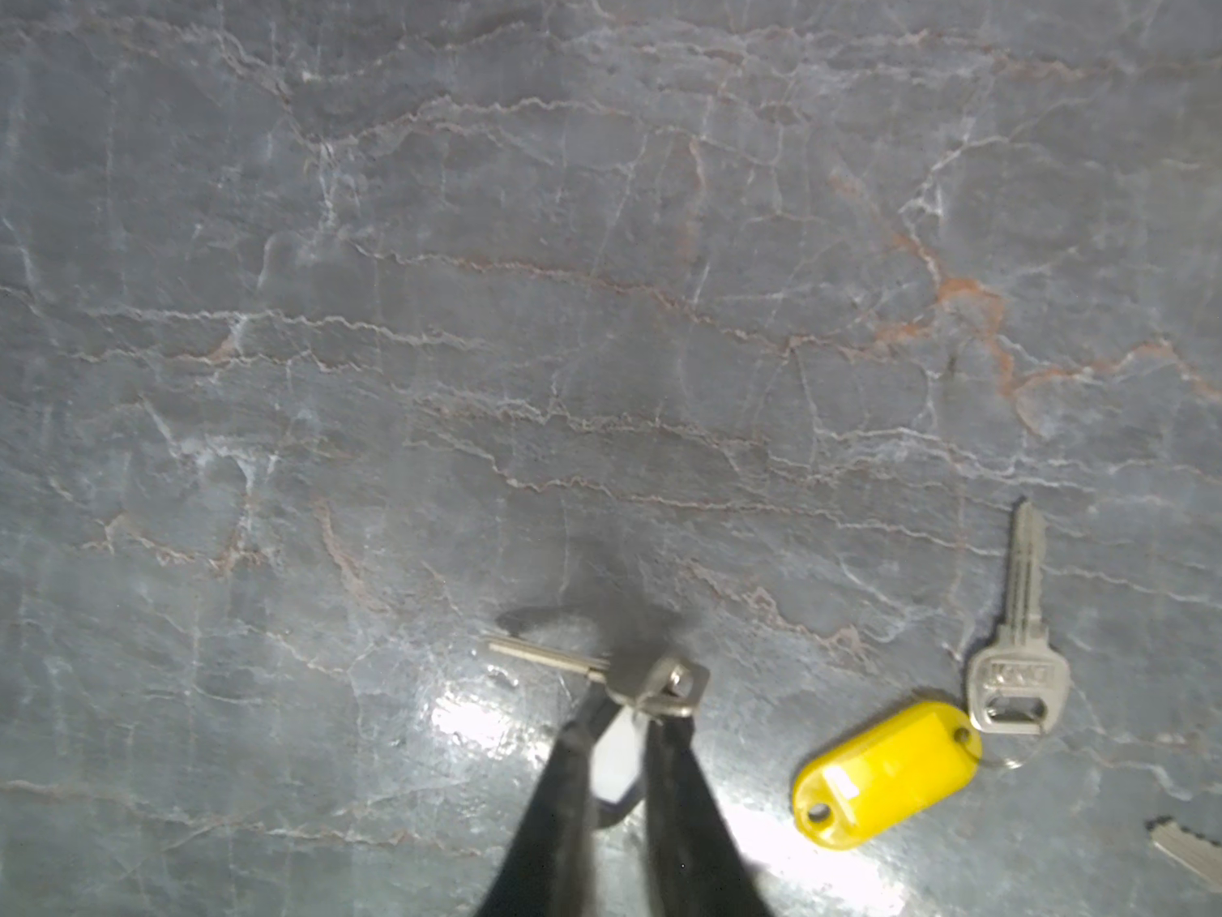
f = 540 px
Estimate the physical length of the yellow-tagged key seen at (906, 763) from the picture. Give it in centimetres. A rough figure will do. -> 5 cm
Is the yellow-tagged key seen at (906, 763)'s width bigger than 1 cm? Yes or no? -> yes
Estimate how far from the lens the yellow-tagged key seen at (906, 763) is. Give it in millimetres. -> 132 mm
